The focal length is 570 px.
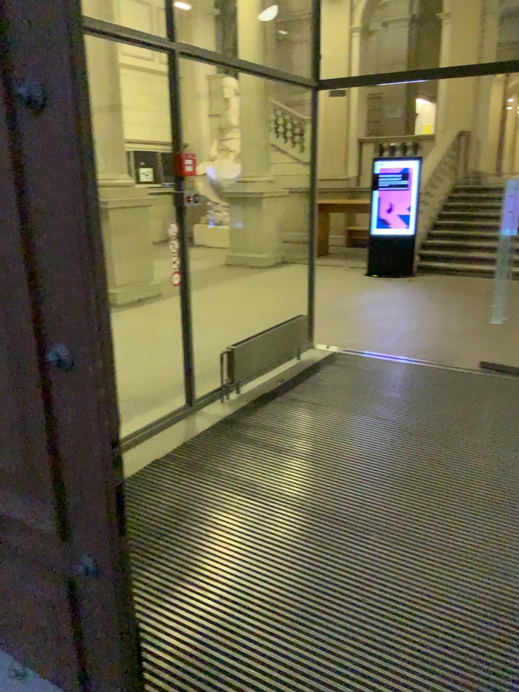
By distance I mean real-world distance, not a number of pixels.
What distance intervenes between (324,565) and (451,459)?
4.02 ft

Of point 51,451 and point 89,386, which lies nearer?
point 89,386

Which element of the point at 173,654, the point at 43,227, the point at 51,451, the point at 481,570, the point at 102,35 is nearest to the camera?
the point at 43,227

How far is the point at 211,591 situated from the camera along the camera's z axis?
2275 mm

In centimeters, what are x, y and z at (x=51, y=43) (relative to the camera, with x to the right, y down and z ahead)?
(-37, -53, 103)

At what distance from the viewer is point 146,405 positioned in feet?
13.5

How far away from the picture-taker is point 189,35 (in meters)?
3.66

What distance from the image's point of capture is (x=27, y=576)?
1563mm

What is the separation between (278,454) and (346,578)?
1.14 meters

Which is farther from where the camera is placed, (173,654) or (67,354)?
(173,654)

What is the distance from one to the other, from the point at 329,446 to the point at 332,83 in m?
3.06

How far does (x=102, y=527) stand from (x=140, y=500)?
1.67 meters

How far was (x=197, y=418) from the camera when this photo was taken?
390 centimetres

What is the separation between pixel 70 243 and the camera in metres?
1.12

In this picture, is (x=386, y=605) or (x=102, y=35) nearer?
(x=386, y=605)

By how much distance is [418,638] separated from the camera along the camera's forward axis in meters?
2.04

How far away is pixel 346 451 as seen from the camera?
3.42m

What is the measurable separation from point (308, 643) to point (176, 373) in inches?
116

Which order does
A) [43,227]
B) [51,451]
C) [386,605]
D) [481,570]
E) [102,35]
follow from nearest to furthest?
[43,227], [51,451], [386,605], [481,570], [102,35]

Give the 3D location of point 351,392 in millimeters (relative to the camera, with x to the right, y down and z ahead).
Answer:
(702, 404, 4336)

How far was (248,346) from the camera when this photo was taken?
451cm

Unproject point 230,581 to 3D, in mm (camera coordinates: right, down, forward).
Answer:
(-116, 988, 2338)

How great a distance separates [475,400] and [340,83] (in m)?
2.79
